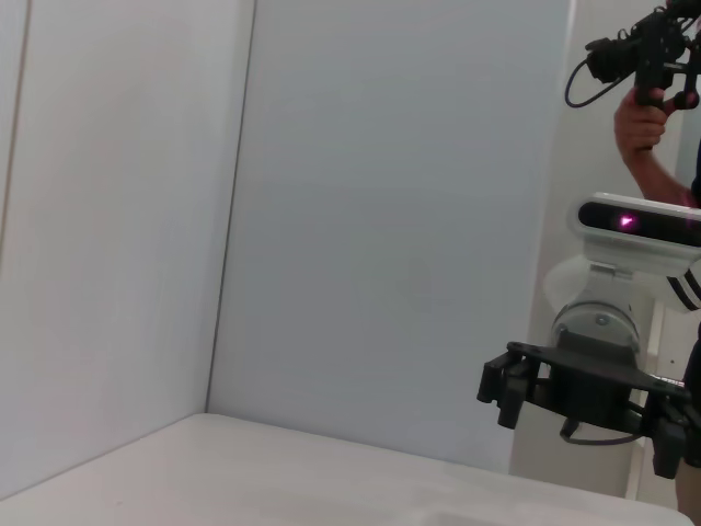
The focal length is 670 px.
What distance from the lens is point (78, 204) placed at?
59.3 centimetres

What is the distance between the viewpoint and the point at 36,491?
0.607 metres

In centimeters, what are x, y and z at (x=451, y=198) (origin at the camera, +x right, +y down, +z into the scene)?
(13.1, -8.1, 80.5)

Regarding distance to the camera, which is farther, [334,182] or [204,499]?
[334,182]

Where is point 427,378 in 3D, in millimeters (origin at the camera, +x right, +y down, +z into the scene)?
(104, 139, 824)

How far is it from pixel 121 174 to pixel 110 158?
0.024m

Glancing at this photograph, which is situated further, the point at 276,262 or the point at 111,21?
the point at 276,262

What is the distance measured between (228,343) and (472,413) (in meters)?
0.325

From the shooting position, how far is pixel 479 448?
0.815 m

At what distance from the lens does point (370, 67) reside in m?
0.821

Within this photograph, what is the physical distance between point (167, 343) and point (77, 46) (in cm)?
34.8

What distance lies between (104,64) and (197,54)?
0.526ft

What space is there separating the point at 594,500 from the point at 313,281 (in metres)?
0.411

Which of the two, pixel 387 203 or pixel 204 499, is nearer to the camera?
pixel 204 499

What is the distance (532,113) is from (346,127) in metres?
0.222

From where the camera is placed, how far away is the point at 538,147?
2.571 ft

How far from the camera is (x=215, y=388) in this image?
34.96 inches

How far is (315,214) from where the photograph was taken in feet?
2.772

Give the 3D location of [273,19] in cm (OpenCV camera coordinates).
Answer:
(-8.8, -31.1, 84.6)

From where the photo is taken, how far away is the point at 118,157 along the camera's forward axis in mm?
636

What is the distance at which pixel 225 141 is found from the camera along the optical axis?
82.6 centimetres
